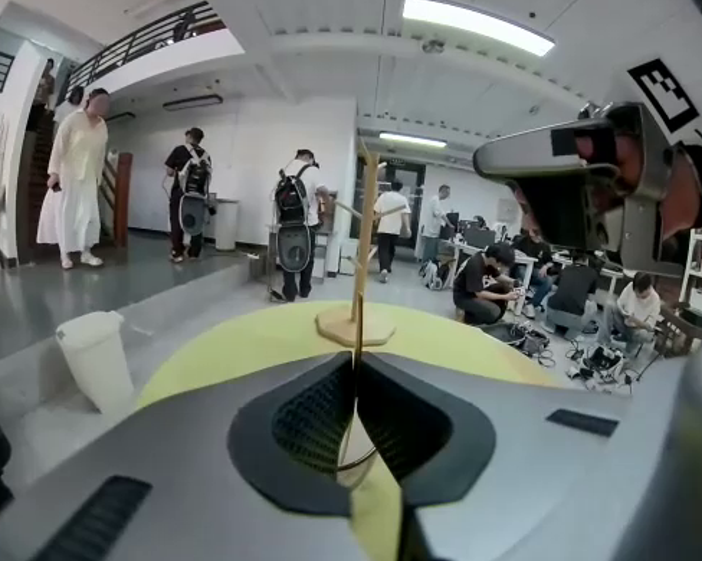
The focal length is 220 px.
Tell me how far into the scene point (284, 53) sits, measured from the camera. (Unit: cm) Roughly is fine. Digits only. 161
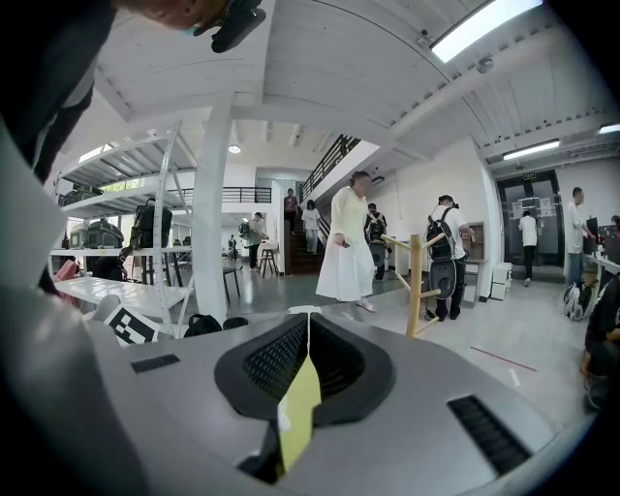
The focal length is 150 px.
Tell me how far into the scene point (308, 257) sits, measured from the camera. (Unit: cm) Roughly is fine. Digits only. 385
